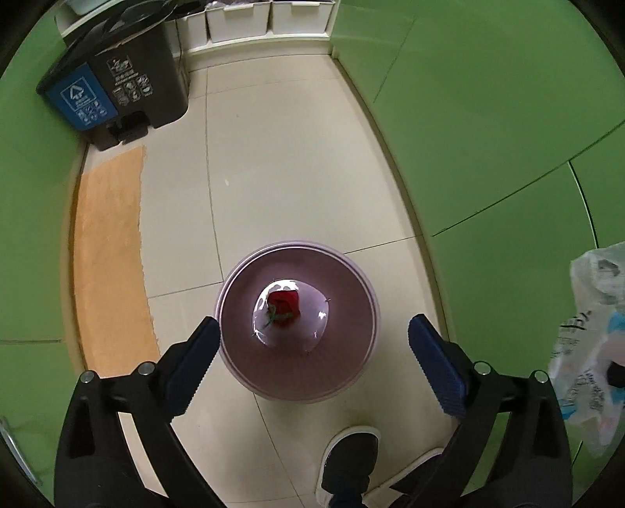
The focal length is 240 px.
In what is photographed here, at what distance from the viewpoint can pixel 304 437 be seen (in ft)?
1.380

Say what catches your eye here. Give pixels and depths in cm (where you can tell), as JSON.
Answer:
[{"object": "blue label", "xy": [82, 97]}, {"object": "shoe", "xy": [349, 457], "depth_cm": 35.7}, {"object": "round purple bin", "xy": [296, 245], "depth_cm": 30.6}, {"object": "orange mat", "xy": [109, 254], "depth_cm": 44.6}, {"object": "red drawstring pouch", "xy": [283, 305], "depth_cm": 42.8}]

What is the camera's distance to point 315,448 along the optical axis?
0.415 m

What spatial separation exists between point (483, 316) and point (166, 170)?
2.591ft

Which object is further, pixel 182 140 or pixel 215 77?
pixel 215 77

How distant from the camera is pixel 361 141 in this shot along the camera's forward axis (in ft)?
1.976

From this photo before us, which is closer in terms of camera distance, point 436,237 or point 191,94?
point 436,237

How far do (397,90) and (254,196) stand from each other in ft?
1.378

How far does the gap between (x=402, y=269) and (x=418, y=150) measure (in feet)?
0.897

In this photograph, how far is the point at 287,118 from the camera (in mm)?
589

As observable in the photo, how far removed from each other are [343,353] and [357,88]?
724 millimetres

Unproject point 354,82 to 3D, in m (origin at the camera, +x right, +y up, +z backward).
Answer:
(0.136, 0.532, -0.608)

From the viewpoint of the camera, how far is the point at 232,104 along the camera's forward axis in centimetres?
58.2

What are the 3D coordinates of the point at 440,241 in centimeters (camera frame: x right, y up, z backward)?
(27.7, 2.5, -46.6)

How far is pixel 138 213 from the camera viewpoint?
0.480 metres

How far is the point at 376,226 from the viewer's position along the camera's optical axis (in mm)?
549

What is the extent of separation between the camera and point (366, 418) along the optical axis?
0.446m

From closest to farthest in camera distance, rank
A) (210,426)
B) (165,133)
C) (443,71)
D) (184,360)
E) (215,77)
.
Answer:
(184,360)
(443,71)
(210,426)
(165,133)
(215,77)
